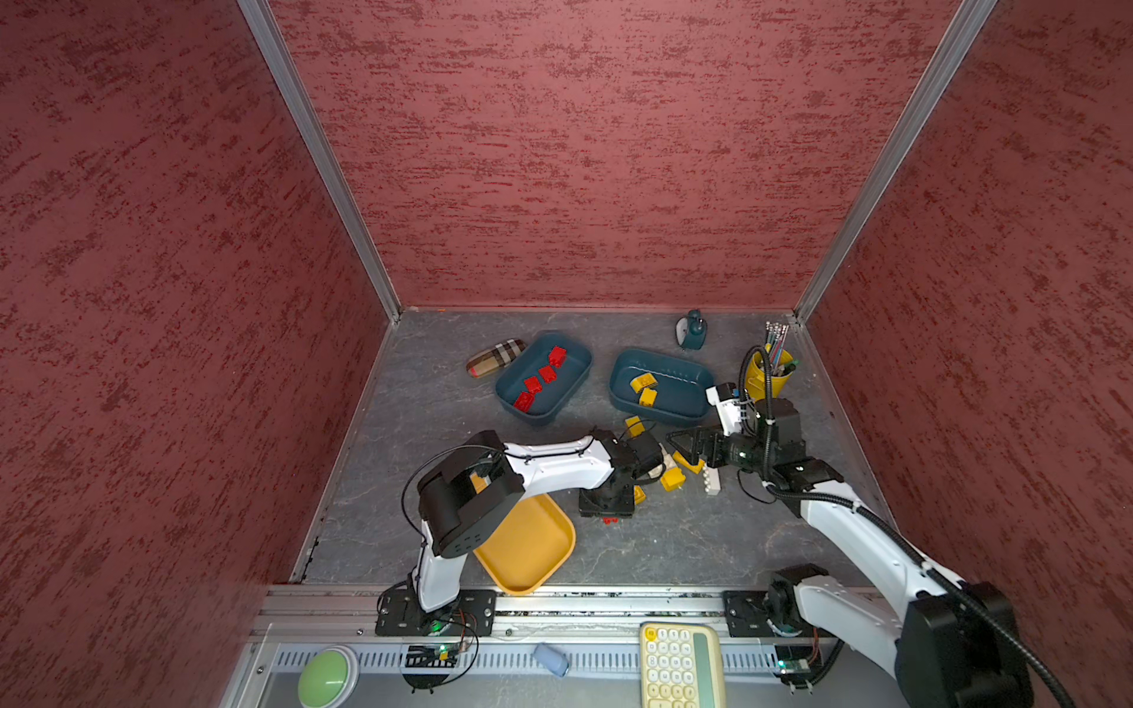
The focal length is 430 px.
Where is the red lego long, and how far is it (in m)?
(524, 399), 1.019 m
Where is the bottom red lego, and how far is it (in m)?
(557, 356), 1.107 m
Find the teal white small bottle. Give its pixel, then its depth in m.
(691, 330), 1.103 m
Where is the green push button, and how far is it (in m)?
(330, 670), 0.685 m
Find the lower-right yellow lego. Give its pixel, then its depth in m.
(673, 478), 0.900 m
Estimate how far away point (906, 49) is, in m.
0.787
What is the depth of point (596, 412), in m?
1.031
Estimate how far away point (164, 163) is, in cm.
58.2
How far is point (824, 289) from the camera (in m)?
1.198
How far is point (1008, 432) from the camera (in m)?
0.678
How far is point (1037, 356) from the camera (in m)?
0.636
